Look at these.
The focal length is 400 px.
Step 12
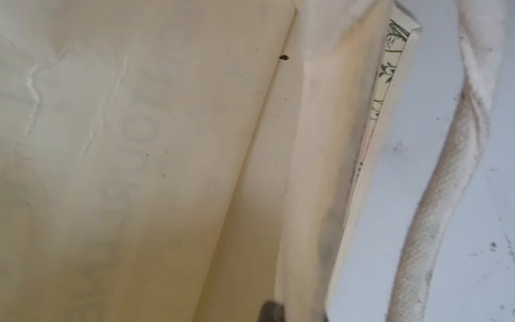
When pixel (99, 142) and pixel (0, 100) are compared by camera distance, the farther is pixel (99, 142).
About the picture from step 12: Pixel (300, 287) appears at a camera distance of 82 mm.
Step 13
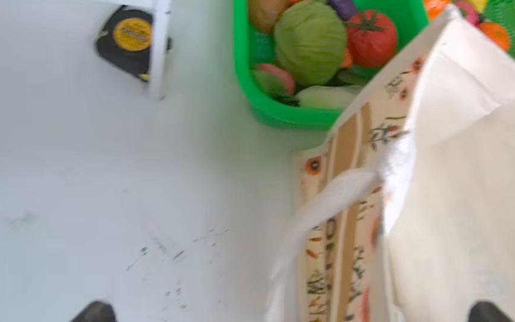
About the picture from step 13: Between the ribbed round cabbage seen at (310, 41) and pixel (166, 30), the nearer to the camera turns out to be pixel (166, 30).
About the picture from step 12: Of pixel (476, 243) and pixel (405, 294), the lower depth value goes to pixel (405, 294).
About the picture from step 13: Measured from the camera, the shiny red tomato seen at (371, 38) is 503 mm away.
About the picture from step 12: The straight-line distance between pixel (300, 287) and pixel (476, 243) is 316 mm.
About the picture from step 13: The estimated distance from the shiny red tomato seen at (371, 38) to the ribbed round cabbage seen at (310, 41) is 106 mm.
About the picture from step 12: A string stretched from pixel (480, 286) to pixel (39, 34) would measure 358 mm.
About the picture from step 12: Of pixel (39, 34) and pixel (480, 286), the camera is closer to pixel (39, 34).
